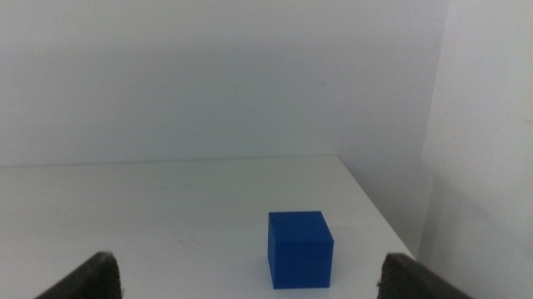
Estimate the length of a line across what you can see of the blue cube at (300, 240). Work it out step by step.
True size ≈ 6.8 cm
Edge pixels: (300, 212), (300, 288)
Size in pixels = 288 - 212 = 76 px
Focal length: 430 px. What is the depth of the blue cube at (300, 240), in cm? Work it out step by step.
Depth = focal length × true size / size in pixels = 430 × 6.8 / 76 = 38.5 cm
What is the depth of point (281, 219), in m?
0.392
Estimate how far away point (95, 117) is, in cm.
63.2
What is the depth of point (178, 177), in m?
0.613
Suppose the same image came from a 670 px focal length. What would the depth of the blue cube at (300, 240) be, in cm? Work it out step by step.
Depth = focal length × true size / size in pixels = 670 × 6.8 / 76 = 59.9 cm
